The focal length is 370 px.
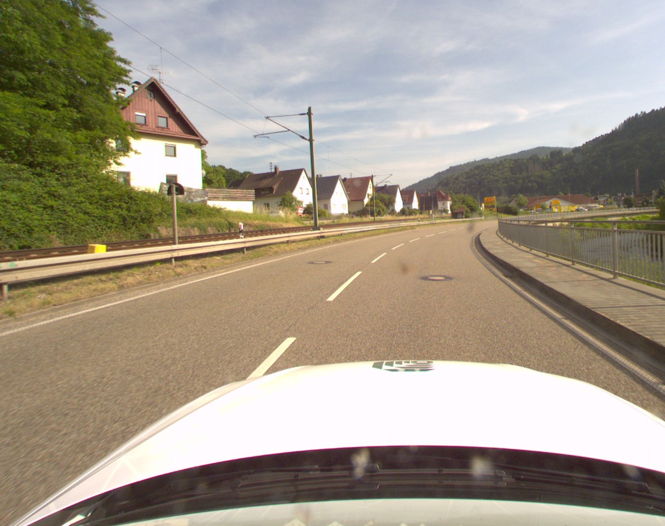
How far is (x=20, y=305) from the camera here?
263 inches

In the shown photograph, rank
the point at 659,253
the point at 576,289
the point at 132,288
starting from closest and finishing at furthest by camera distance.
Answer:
the point at 659,253 → the point at 576,289 → the point at 132,288

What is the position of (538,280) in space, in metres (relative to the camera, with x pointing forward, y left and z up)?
(7.47, -4.47, -0.40)

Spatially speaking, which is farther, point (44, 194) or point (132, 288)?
point (44, 194)

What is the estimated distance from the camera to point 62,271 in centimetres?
789

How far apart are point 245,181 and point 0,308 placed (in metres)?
73.3

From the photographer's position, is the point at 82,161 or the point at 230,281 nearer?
the point at 230,281

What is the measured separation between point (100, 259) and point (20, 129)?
11288mm

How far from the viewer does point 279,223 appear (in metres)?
32.7

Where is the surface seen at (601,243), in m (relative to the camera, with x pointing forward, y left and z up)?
(7.40, -6.02, 0.38)

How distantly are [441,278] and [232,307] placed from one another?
4949 millimetres

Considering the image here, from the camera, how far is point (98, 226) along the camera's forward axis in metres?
18.3

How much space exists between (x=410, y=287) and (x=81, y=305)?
5.98 m

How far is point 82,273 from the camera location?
8.52 metres

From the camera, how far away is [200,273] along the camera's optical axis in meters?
10.8

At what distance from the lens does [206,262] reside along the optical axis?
39.7 ft

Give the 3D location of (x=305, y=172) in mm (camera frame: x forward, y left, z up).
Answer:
(72435, 4623, 17347)

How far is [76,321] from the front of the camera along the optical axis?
6.21 metres

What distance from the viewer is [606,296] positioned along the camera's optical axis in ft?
18.3

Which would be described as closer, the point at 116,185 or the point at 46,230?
the point at 46,230

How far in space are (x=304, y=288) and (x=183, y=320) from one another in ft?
9.13

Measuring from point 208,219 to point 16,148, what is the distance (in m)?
8.77

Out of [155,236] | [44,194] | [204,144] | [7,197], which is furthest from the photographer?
[204,144]
